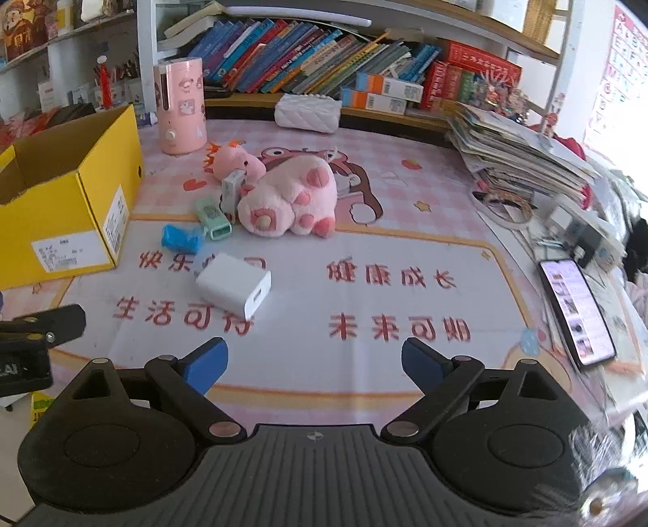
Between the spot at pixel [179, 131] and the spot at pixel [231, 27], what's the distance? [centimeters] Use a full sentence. The actual distance between the spot at pixel [179, 131] and the spot at pixel [231, 27] is close to 33.6 centimeters.
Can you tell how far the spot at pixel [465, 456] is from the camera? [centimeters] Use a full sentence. In this image, the depth of the spot at pixel [465, 456] is roughly 4.5 centimeters.
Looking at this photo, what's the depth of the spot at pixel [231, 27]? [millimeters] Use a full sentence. In camera coordinates, the spot at pixel [231, 27] has a depth of 506 millimeters.
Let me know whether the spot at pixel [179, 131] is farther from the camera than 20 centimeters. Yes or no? yes
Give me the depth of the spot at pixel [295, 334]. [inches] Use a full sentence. The spot at pixel [295, 334] has a depth from the camera of 9.6 inches.
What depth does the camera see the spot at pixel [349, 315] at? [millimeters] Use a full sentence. Measured from the camera, the spot at pixel [349, 315] is 260 millimeters away.
